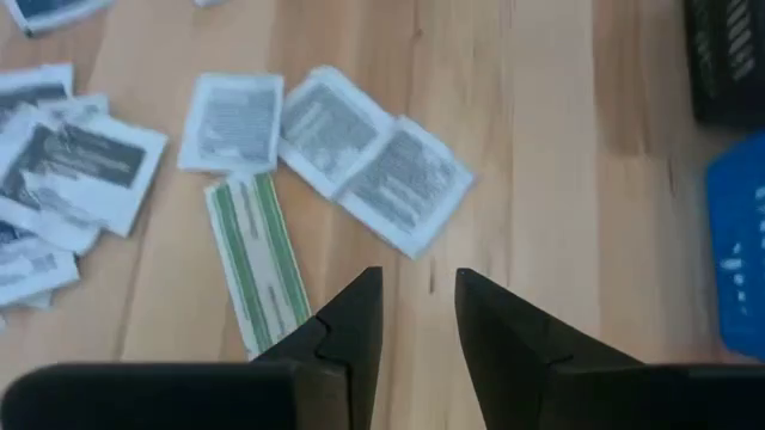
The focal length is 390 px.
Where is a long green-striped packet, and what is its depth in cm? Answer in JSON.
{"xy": [264, 281], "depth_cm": 18.0}
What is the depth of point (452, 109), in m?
0.202
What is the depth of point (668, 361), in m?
0.181
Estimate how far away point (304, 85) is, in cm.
19.9
